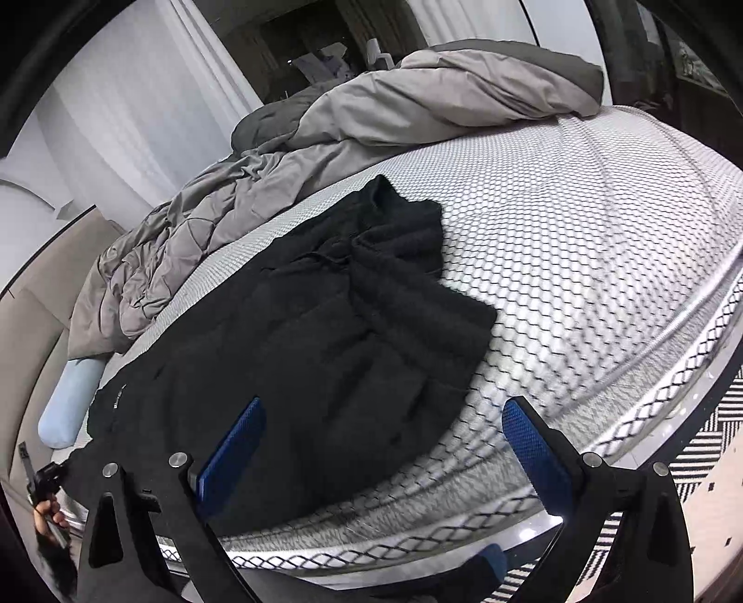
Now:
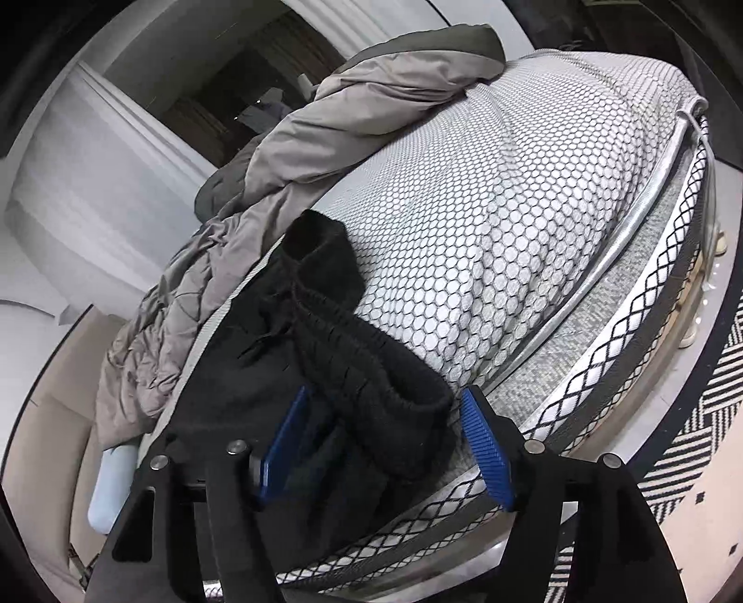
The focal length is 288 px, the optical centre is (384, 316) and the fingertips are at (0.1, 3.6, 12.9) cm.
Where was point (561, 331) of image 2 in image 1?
[619, 382]
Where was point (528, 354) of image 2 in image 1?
[591, 393]
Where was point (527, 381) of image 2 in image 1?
[587, 418]
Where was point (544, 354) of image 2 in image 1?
[604, 398]
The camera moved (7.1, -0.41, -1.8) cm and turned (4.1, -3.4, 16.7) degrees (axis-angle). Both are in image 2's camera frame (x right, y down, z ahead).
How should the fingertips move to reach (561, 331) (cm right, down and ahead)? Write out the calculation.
Match in image 1: (619, 382)
Lens distortion: too large to triangulate
Estimated depth ≈ 13.7 cm
Right of the camera ≈ 9.8 cm
Down from the camera ≈ 0.9 cm
From the fingertips = (right, down, depth) - fingertips = (9.8, 0.9, 13.7) - (0.1, 3.6, 12.9) = (9.7, -2.7, 0.8) cm
Would the fingertips close on that exact spot? no
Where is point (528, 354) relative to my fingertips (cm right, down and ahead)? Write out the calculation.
Match in image 1: (591, 393)
Lens distortion: too large to triangulate
Estimated depth ≈ 14.2 cm
Right of the camera ≈ 7.9 cm
Down from the camera ≈ 2.1 cm
From the fingertips = (right, down, depth) - fingertips = (7.9, 2.1, 14.2) - (0.1, 3.6, 12.9) = (7.8, -1.5, 1.3) cm
Would the fingertips close on that exact spot? no
